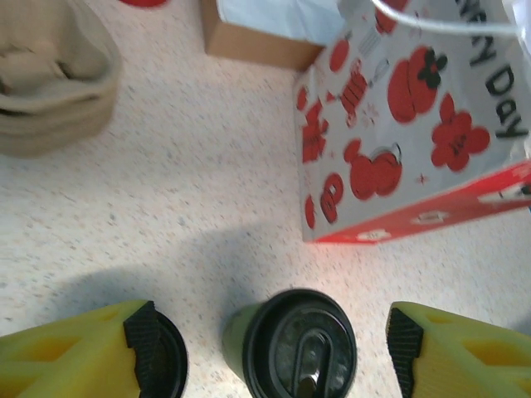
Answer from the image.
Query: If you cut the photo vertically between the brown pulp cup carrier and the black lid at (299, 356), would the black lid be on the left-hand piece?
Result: no
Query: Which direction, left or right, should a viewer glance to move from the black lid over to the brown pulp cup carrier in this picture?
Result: left
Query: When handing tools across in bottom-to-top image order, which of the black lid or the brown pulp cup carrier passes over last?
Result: the brown pulp cup carrier
